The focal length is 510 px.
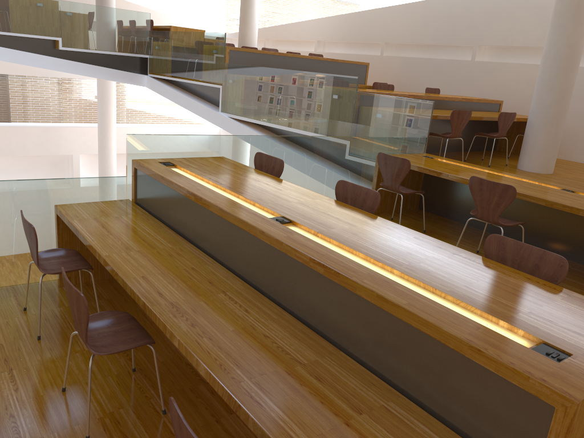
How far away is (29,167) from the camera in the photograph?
13584 millimetres

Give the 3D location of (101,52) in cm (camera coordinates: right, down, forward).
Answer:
(-349, -305, 926)

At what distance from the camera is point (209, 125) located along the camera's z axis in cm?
1623

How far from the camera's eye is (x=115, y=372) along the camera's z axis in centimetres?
274

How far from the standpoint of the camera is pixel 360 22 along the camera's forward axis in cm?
1093

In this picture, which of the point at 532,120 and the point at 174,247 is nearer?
the point at 174,247

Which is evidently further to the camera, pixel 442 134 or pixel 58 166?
pixel 58 166

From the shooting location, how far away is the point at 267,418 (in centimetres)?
159

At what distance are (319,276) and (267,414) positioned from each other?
2.14 feet

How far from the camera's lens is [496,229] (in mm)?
4827

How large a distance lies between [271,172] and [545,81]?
4127mm

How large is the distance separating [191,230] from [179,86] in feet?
23.5

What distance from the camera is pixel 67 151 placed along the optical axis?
44.8 ft

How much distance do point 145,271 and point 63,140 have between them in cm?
1239

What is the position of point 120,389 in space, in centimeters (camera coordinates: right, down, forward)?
(-89, 88, 261)

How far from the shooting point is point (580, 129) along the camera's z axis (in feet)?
24.9

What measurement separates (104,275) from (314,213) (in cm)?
192

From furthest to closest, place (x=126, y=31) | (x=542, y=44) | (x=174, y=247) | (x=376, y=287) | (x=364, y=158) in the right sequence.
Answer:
(x=126, y=31) > (x=542, y=44) > (x=364, y=158) > (x=174, y=247) > (x=376, y=287)

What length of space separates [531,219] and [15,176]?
13071mm

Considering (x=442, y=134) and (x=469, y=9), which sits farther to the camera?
(x=469, y=9)

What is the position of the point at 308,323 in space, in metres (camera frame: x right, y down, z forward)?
(0.07, 0.45, 2.19)

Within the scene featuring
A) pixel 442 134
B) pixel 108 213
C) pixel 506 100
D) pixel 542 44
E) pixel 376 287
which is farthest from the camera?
pixel 506 100

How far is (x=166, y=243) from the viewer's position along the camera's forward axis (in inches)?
117
